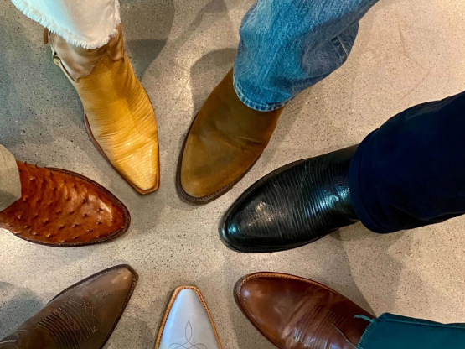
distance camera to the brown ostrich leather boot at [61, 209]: 26.9 in
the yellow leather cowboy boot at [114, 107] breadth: 3.5 in
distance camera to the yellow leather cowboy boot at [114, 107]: 25.6 in
